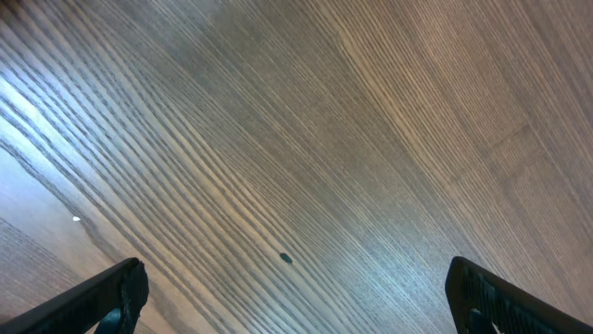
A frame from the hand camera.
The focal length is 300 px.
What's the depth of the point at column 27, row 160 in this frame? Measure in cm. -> 21.4 cm
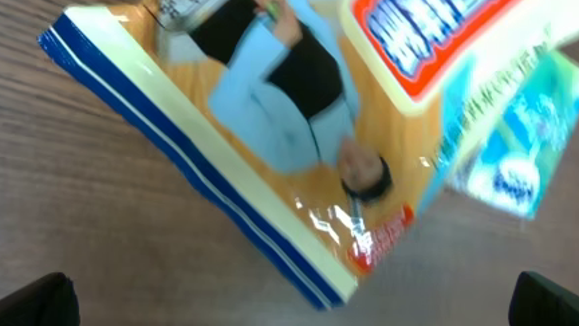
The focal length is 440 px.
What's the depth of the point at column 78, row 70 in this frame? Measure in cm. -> 11.2 cm
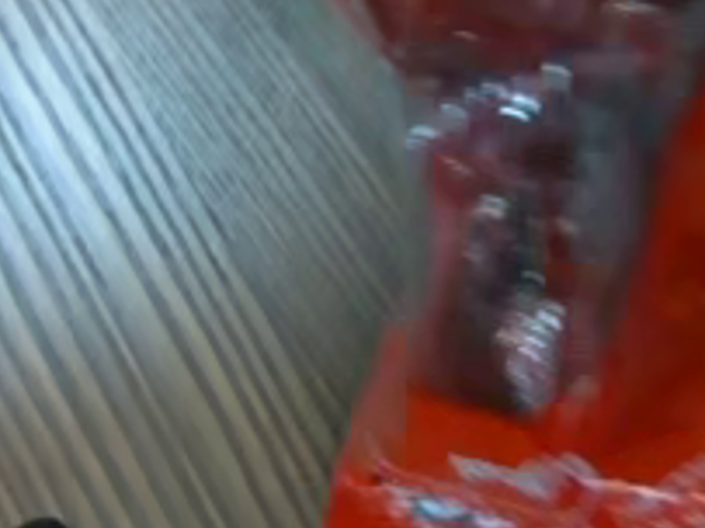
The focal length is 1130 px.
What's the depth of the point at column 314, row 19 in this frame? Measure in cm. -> 23.8 cm
